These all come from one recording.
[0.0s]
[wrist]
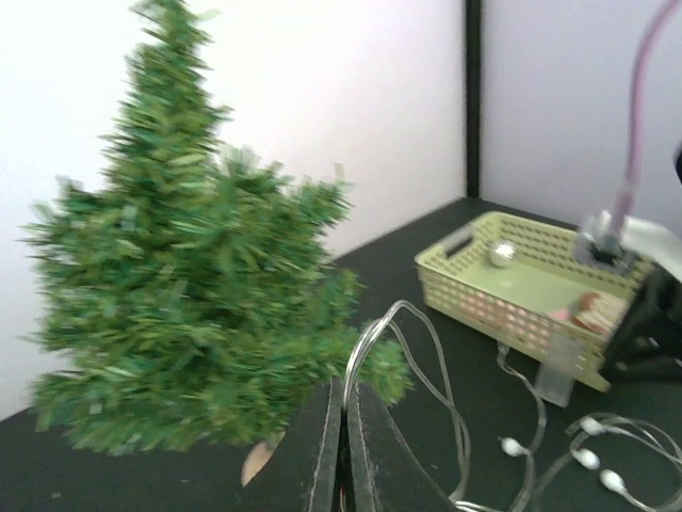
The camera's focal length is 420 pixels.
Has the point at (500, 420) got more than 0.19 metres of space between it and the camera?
Yep.
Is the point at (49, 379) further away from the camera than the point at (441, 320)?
Nope.
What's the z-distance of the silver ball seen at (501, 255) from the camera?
About 0.695 metres.
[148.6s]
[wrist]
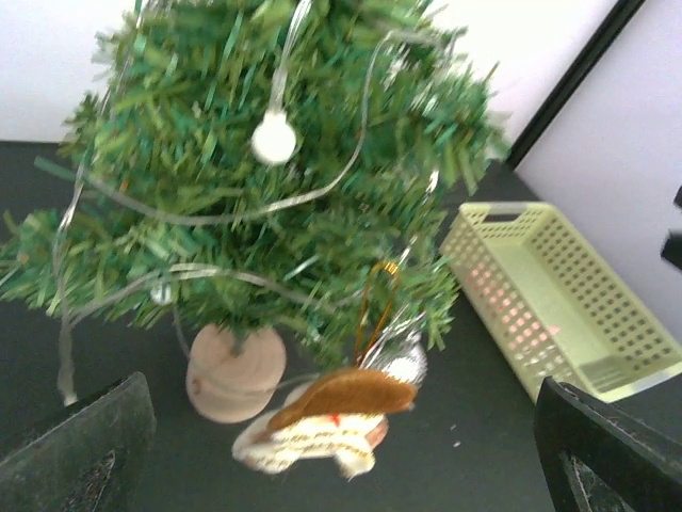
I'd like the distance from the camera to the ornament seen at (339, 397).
About 0.161 metres.
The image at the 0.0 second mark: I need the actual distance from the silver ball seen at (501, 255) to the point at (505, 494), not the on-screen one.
About 0.393 metres.
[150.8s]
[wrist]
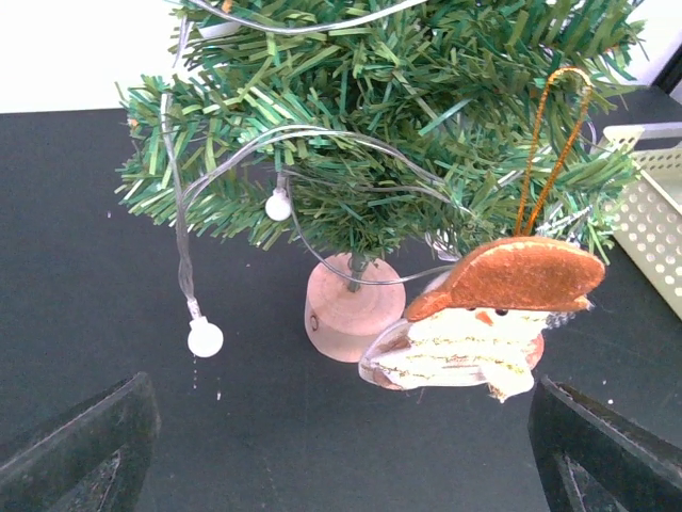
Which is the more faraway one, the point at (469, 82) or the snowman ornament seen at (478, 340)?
The snowman ornament seen at (478, 340).
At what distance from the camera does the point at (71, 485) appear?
About 0.067 metres.
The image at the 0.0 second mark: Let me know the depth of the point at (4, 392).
About 0.601 metres.
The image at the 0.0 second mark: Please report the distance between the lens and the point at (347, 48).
About 0.727 metres.
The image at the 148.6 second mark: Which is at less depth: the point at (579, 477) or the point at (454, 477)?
The point at (579, 477).
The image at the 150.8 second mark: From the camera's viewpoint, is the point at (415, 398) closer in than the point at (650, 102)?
Yep.
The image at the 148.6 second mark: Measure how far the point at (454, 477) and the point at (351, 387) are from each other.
About 0.316 metres.
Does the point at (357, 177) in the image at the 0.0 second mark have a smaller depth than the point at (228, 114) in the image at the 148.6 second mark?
Nope.
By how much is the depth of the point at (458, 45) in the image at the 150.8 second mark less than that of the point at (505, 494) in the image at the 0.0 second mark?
0.251 metres.
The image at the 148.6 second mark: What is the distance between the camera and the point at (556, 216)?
About 0.667 metres.
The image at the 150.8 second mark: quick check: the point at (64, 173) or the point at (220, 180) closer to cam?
The point at (220, 180).
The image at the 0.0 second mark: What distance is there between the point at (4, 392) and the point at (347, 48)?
About 0.763 metres.
